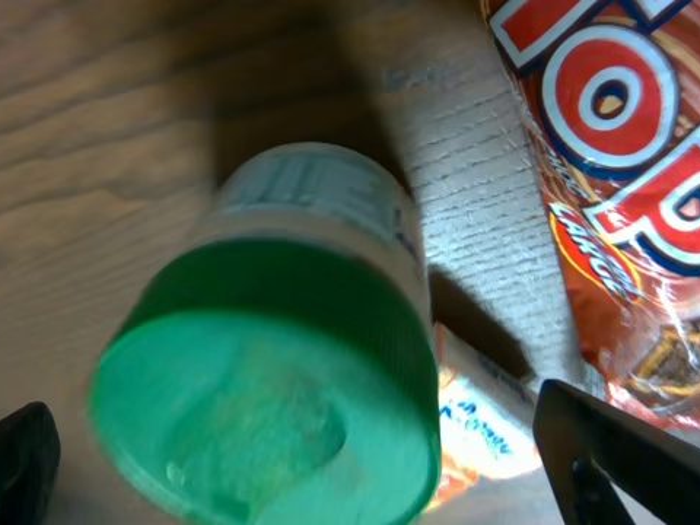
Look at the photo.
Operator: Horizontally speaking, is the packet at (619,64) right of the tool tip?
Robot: Yes
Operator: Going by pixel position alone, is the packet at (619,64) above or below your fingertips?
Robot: Above
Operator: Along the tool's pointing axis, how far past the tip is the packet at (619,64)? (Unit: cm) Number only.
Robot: 3.2
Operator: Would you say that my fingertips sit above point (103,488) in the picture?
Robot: Yes
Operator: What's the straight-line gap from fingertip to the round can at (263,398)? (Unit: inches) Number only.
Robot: 0.8
